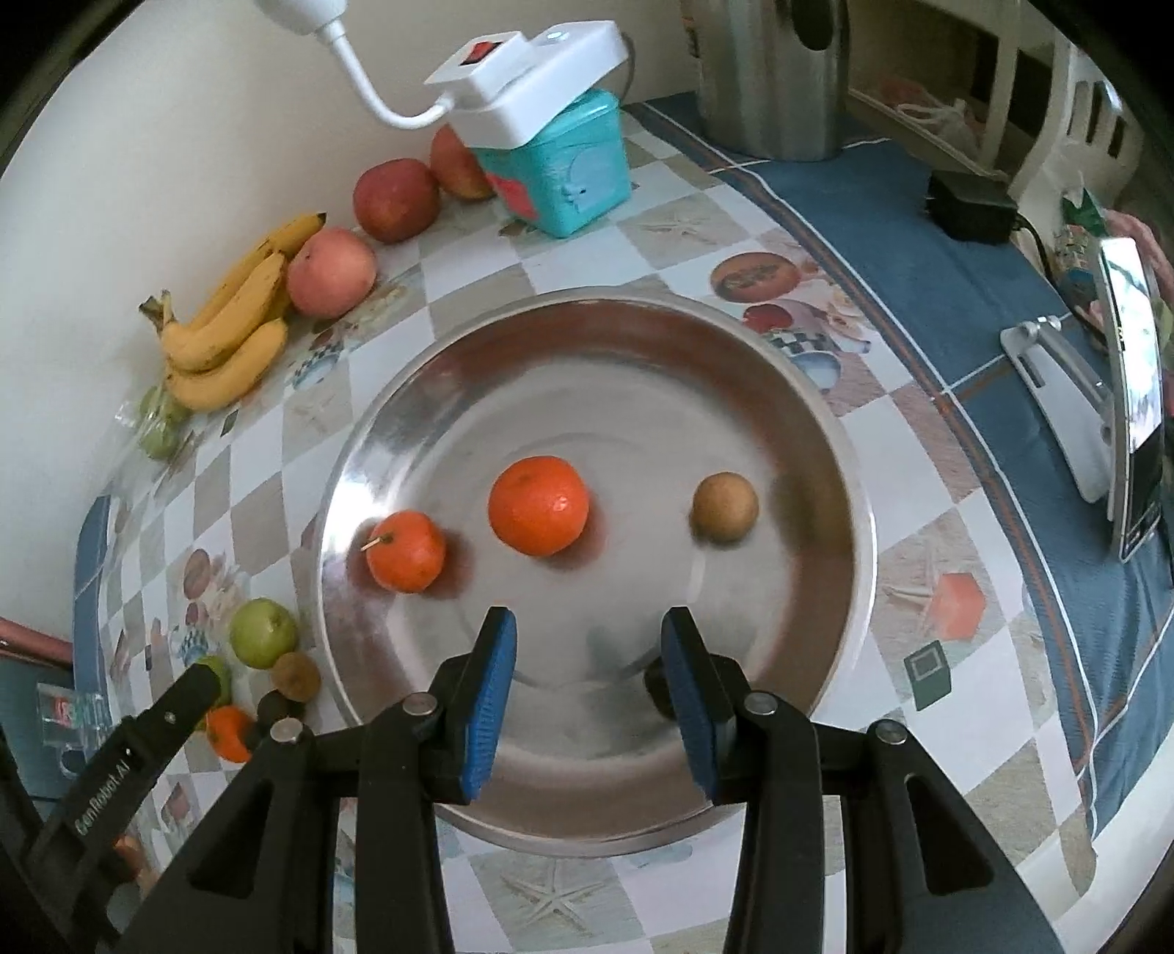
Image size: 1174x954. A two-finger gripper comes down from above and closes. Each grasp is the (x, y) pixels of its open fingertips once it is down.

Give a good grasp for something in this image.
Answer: [[500, 571], [599, 460]]

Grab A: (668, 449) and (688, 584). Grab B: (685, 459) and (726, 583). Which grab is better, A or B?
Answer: B

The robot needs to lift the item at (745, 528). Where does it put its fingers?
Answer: [[667, 500], [781, 523]]

